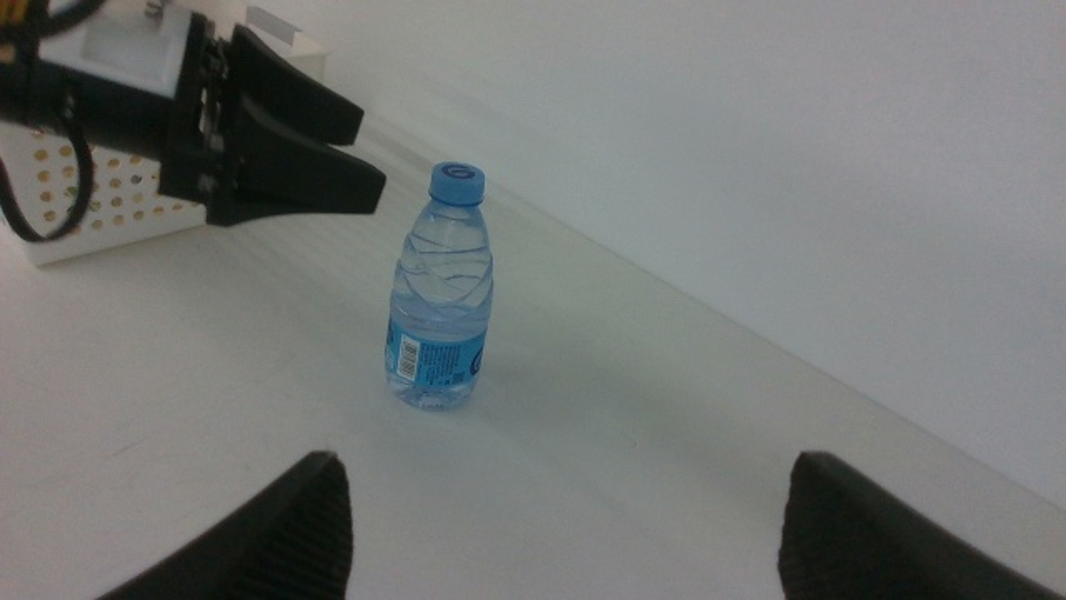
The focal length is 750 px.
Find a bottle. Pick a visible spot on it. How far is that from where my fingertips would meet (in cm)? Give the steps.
Where the fingertips would meet: at (568, 507), depth ≈ 11.9 cm
Bottle: at (442, 282), depth ≈ 44.3 cm
Ahead = object depth - fingertip depth = 44.3 - 11.9 = 32.4 cm
Right of the fingertips ≈ -5.4 cm
Down from the fingertips ≈ -4.5 cm
Distance = √(ahead² + right² + down²) = √(32.4² + (-5.4)² + (-4.5)²) = 33.2 cm
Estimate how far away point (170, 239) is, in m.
0.612
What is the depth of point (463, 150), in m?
0.836
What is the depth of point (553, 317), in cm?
62.9
